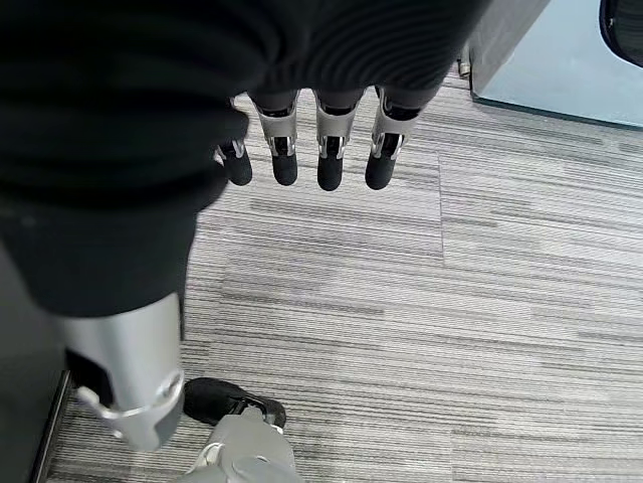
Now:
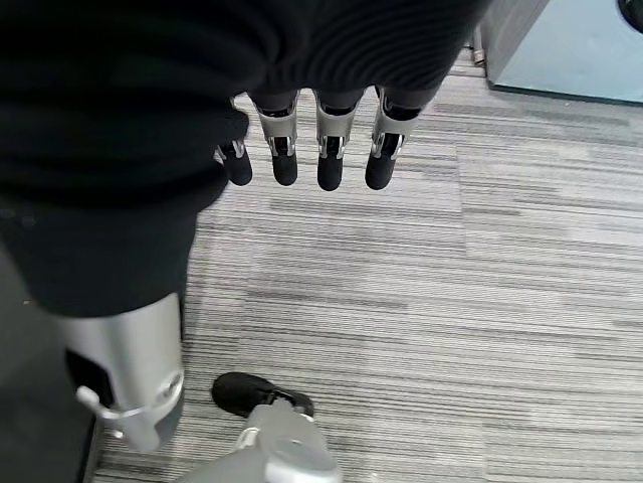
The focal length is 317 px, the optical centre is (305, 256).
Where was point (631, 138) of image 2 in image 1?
[604, 157]
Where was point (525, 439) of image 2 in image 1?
[491, 446]
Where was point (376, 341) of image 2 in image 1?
[351, 347]
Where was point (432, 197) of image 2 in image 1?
[413, 205]
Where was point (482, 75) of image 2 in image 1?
[467, 88]
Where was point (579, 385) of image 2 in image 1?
[543, 395]
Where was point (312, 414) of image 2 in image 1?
[284, 422]
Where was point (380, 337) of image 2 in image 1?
[355, 343]
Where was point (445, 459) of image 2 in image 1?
[413, 466]
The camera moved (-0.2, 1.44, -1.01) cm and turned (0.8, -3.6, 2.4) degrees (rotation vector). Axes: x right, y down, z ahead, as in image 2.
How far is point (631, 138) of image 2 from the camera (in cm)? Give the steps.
In image 1: (604, 157)
Lens distortion: small
With the camera's turn undone = (604, 157) rotated by (-0.8, 3.6, -2.4) degrees = (638, 142)
Disparity in x = 638 - 631 = 7 px, too small to triangulate
Estimated depth ≈ 75.9 cm
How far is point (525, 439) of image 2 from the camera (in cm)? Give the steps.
In image 1: (491, 446)
Lens distortion: small
With the camera's turn undone = (491, 446) rotated by (-0.8, 3.6, -2.4) degrees = (529, 451)
Disparity in y = 451 - 439 = 12 px
Pixels from centre = 451 - 256 = 195 px
Depth = (focal length · move down - pixels from centre · move ahead) / disparity = (317 · 1.44 - 195 · (-1.01)) / 12 = (456.48 - (-196.95)) / 12 = 653.43 / 12 = 54.5 cm
